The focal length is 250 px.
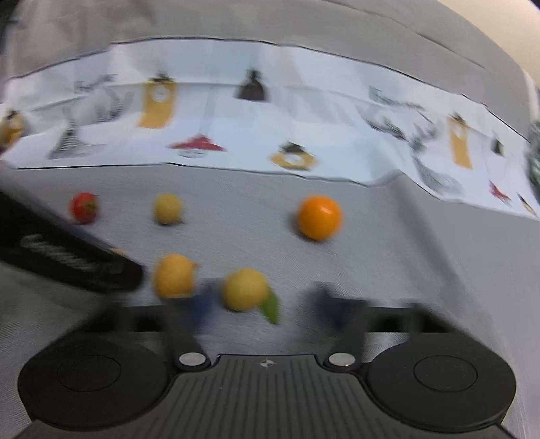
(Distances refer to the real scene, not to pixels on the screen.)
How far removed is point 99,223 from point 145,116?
0.909 ft

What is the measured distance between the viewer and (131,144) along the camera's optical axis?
0.333 meters

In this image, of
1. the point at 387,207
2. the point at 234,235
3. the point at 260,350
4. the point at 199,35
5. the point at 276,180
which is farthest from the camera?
the point at 199,35

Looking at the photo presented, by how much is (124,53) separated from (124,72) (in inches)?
1.61

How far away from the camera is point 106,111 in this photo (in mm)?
373

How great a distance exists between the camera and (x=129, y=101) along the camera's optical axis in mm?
381

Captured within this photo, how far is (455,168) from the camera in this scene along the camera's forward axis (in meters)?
0.399

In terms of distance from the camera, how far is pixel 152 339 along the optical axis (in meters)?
0.064

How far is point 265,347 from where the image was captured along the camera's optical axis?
132mm

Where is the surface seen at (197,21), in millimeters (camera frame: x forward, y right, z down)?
(346, -131, -363)

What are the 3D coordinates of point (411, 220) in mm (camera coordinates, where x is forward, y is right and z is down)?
(234, 146, 0)

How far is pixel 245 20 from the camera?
36.5cm

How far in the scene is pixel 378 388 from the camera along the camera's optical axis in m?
0.043

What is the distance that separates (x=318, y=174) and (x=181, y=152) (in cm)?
18.6

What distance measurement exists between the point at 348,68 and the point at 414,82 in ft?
0.524

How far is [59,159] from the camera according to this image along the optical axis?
292mm

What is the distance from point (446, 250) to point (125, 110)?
20.71 inches

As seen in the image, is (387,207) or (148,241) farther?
(387,207)

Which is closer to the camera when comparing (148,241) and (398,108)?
(148,241)

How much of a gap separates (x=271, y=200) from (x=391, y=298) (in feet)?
0.478

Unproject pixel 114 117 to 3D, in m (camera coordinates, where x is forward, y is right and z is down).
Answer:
(0.382, -0.289, -0.192)

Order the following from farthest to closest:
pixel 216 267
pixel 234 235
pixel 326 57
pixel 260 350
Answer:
pixel 326 57, pixel 234 235, pixel 216 267, pixel 260 350

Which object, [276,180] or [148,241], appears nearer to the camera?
[148,241]
